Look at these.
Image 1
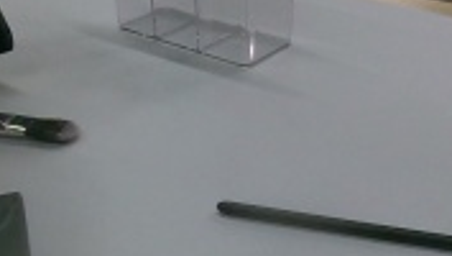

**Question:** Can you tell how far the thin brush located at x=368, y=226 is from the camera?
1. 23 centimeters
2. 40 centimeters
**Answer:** 1

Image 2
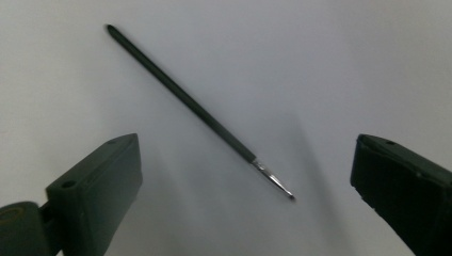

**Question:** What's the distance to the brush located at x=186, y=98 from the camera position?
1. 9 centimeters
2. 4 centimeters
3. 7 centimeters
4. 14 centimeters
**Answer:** 4

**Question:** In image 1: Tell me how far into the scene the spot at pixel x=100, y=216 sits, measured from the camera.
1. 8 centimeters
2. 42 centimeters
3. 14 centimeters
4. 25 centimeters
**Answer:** 4

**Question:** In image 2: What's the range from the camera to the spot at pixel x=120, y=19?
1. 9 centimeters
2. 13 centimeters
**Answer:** 2

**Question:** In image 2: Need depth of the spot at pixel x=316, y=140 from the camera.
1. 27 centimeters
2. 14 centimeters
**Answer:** 2

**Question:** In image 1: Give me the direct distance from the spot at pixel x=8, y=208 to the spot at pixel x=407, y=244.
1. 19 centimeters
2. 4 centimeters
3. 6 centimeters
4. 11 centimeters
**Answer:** 1

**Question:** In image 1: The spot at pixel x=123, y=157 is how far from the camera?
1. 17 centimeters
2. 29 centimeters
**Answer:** 2

